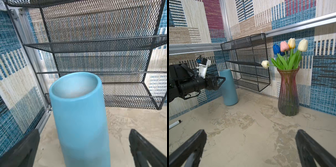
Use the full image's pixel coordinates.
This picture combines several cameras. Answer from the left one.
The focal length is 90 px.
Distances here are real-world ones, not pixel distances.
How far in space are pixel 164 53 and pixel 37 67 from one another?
464 mm

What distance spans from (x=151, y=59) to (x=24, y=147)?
400 millimetres

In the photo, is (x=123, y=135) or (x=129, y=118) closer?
(x=123, y=135)

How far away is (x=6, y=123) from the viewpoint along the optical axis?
0.279m

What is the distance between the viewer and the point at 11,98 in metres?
0.293

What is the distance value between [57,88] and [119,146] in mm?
239

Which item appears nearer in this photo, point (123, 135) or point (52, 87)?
point (52, 87)

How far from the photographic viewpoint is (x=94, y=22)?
11.47 inches

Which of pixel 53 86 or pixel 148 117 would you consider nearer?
pixel 53 86

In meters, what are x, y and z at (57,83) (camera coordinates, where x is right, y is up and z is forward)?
(-0.039, 0.001, 0.139)

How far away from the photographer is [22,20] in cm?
29.5

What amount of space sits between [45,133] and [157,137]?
1.121ft

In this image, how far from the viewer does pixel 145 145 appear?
0.247 feet

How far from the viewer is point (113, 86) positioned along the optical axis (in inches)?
14.51

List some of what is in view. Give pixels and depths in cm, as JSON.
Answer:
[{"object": "blue vase", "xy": [80, 115], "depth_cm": 10.6}]

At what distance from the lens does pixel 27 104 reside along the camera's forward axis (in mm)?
361

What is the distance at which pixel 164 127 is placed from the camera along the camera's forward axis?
0.941ft

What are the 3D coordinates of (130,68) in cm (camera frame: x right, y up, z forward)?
(17.4, 5.3, 34.2)
